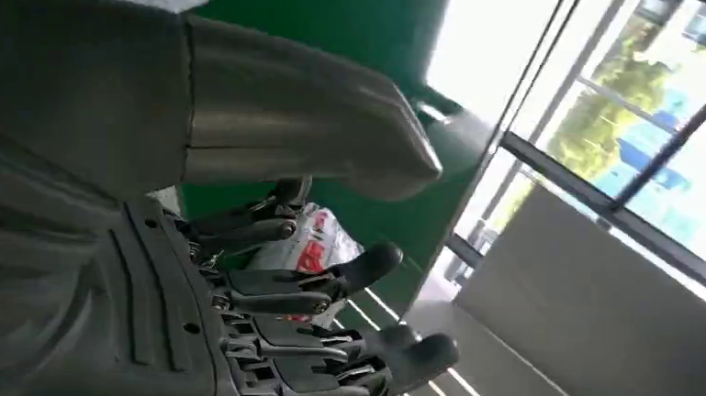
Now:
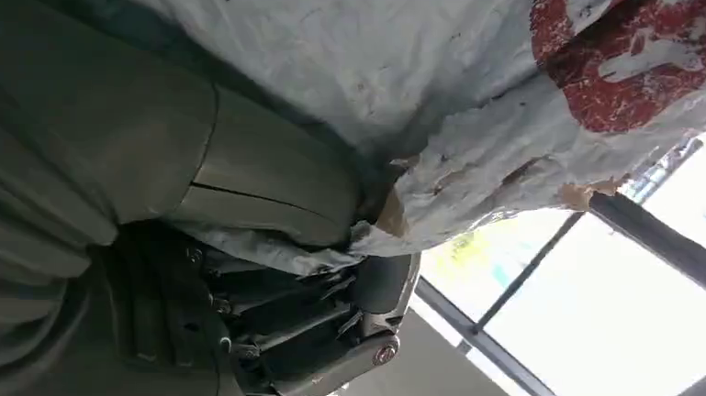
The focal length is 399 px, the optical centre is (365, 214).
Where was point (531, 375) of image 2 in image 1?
[689, 252]
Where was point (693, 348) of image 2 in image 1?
out of view
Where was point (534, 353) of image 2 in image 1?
[695, 227]
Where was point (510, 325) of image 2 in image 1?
[663, 199]
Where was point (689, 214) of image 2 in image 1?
out of view
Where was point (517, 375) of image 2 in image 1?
[670, 252]
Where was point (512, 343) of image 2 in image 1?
[665, 218]
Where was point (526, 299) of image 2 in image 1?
[686, 166]
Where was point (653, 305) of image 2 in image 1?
out of view
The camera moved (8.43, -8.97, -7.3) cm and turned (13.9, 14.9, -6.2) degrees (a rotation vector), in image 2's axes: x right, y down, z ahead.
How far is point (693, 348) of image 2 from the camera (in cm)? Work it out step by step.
Match in image 1: out of view, so can't triangulate
Estimated depth ≈ 221.9 cm
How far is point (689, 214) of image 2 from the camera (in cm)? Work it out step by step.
Match in image 1: out of view, so can't triangulate
Estimated depth ≈ 221.7 cm
